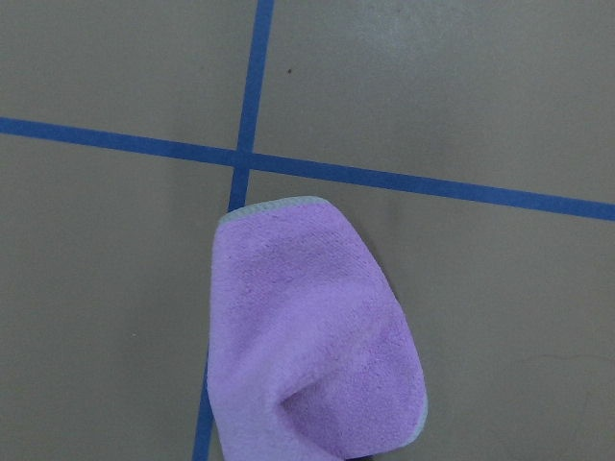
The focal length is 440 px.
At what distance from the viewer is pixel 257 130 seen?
0.274 m

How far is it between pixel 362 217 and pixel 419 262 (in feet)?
0.148

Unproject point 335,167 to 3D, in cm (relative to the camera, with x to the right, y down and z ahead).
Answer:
(1.7, -3.8, 27.4)

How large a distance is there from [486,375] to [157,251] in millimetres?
222

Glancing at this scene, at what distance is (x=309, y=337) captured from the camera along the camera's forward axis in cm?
22.6

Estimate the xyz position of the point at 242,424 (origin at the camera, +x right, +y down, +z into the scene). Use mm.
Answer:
(-33, 97, 220)

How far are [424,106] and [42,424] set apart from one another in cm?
31.9

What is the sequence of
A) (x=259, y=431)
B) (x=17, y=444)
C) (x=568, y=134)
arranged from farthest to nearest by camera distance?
(x=17, y=444)
(x=568, y=134)
(x=259, y=431)

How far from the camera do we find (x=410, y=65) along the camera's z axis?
0.269 metres

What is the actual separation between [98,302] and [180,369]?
0.068 metres

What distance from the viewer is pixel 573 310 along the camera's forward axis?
27.5 centimetres

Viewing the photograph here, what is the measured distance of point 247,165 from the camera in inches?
10.86

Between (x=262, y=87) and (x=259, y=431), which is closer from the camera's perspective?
(x=259, y=431)

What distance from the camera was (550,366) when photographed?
277 millimetres

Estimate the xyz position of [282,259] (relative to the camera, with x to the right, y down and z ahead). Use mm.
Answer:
(-15, 17, 250)

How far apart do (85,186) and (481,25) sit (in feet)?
0.862

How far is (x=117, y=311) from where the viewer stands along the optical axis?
28.4 cm

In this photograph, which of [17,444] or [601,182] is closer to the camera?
[601,182]

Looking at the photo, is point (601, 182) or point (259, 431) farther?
point (601, 182)

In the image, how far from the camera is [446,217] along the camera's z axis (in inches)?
10.78

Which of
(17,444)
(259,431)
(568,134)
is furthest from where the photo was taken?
(17,444)

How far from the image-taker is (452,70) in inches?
10.56

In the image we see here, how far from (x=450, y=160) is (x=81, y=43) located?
9.39 inches
